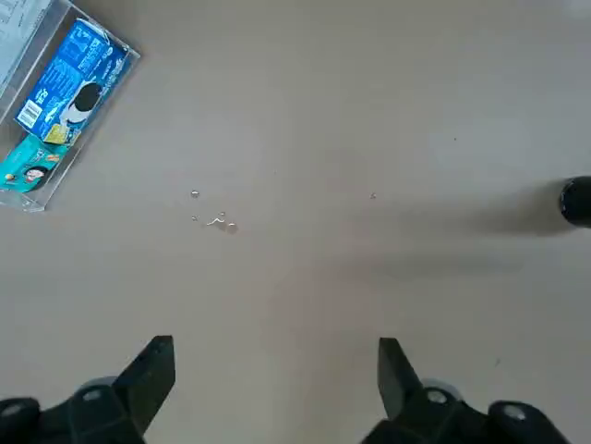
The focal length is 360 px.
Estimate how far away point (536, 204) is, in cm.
59.5
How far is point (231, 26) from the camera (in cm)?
56.5
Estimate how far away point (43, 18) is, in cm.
48.6
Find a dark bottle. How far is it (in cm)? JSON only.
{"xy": [576, 200], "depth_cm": 56.4}
